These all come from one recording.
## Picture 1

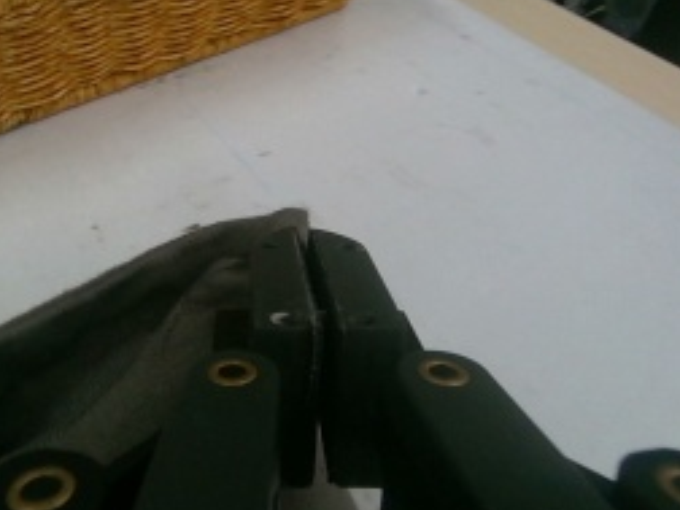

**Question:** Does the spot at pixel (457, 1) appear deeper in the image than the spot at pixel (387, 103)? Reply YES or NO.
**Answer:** YES

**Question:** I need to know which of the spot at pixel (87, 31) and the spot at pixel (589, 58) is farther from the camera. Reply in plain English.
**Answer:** Between the spot at pixel (87, 31) and the spot at pixel (589, 58), the more distant from the lens is the spot at pixel (589, 58).

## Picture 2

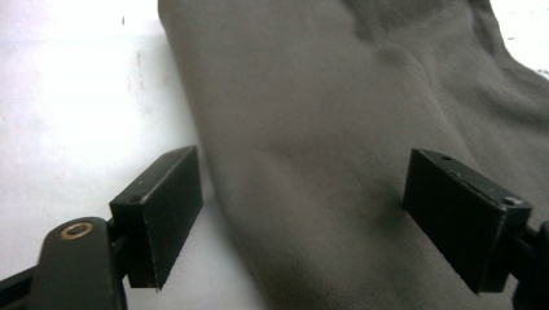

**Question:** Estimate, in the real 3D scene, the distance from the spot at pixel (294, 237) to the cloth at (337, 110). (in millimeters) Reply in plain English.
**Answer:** The estimated distance from the cloth at (337, 110) to the spot at pixel (294, 237) is 57 millimetres.

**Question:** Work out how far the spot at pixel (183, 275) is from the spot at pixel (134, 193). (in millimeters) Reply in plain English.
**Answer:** The 3D distance between the spot at pixel (183, 275) and the spot at pixel (134, 193) comes to 40 millimetres.

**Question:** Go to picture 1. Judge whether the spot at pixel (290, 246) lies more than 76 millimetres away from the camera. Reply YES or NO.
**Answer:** YES

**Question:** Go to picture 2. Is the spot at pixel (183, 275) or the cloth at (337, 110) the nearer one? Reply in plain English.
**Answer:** Between the spot at pixel (183, 275) and the cloth at (337, 110), the one closer to the camera is the spot at pixel (183, 275).

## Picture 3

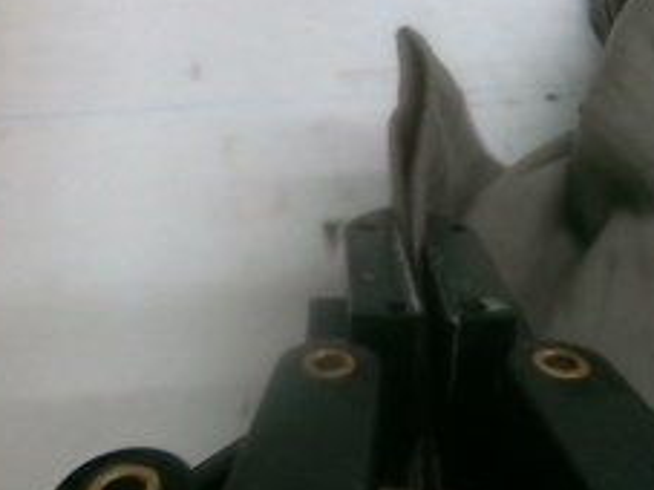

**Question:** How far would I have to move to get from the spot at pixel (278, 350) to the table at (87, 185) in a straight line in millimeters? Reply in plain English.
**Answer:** The straight-line distance between the spot at pixel (278, 350) and the table at (87, 185) is 57 millimetres.

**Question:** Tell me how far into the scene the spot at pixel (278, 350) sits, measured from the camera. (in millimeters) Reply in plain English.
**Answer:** Measured from the camera, the spot at pixel (278, 350) is 125 millimetres away.

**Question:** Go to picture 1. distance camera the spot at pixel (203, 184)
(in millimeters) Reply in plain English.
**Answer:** In camera coordinates, the spot at pixel (203, 184) has a depth of 264 millimetres.

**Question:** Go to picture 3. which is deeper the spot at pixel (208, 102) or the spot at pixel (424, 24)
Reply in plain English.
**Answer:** Of the spot at pixel (208, 102) and the spot at pixel (424, 24), the camera is farther from the spot at pixel (424, 24).

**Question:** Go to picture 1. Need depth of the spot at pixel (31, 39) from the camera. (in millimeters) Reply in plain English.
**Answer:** The distance from the camera to the spot at pixel (31, 39) is 236 millimetres.

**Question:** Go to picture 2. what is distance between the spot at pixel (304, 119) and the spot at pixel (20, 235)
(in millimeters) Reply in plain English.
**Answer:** Measured in 3D, the distance from the spot at pixel (304, 119) to the spot at pixel (20, 235) is 102 millimetres.

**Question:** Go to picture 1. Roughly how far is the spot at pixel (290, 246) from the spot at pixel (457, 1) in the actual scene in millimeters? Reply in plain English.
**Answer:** The spot at pixel (290, 246) and the spot at pixel (457, 1) are 343 millimetres apart.

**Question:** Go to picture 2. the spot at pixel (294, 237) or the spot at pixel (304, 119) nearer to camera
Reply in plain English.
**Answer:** Between the spot at pixel (294, 237) and the spot at pixel (304, 119), the one closer to the camera is the spot at pixel (294, 237).

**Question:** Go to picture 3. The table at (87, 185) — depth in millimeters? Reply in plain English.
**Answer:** The depth at the table at (87, 185) is 140 millimetres.

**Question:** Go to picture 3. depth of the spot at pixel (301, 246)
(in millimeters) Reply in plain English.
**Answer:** As far as I can tell, the spot at pixel (301, 246) is 138 millimetres from the camera.

